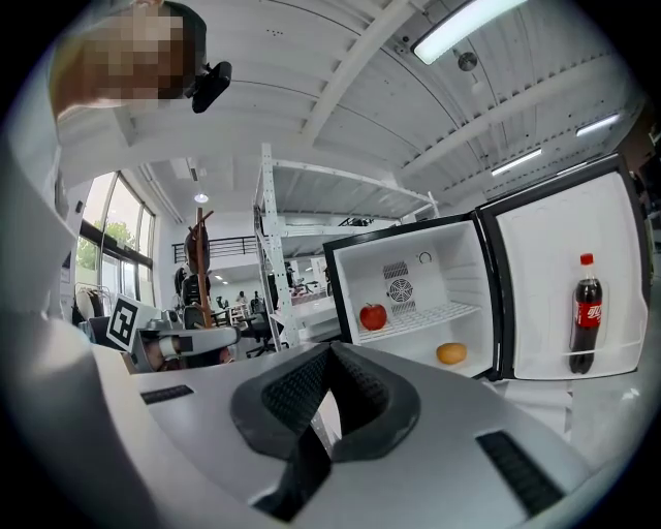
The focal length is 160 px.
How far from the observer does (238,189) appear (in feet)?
14.661

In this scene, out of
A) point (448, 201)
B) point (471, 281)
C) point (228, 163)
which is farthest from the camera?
point (448, 201)

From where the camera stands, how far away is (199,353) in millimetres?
151

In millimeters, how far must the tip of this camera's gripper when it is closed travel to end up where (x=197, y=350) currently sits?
173

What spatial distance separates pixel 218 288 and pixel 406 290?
637.4 cm

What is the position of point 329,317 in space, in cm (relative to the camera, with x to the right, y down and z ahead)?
(-0.7, 24.8, 71.6)

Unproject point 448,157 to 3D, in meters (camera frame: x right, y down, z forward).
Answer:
(2.184, -2.004, 2.164)

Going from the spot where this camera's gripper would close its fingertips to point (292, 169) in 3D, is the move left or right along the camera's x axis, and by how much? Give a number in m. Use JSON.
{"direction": "left", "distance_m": 0.217}

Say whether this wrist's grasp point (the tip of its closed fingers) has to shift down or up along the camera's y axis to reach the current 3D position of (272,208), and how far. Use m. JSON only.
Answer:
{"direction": "up", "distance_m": 0.322}

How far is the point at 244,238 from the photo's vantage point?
5785 mm

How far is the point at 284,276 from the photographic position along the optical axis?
65.7cm

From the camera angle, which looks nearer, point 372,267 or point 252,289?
point 372,267

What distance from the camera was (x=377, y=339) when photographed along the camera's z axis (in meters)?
0.371

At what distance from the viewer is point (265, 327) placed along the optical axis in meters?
1.888

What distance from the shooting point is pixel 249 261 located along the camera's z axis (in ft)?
18.963

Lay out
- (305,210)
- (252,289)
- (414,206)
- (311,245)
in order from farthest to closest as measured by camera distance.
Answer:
(252,289), (414,206), (305,210), (311,245)

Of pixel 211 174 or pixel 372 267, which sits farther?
pixel 211 174

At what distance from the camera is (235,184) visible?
4187mm

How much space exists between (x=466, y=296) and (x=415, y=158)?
9.571 feet

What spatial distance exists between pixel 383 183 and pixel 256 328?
2.127 m

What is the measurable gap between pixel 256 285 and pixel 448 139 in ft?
22.433

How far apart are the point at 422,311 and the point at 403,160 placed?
112.70 inches

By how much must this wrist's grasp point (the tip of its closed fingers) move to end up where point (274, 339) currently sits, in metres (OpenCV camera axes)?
(-0.430, 0.516, 0.988)

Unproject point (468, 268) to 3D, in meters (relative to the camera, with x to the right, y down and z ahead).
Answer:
(0.394, 0.009, 0.366)

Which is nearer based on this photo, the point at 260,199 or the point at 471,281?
the point at 471,281

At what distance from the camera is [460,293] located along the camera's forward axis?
1.384ft

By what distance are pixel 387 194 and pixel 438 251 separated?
3.574 feet
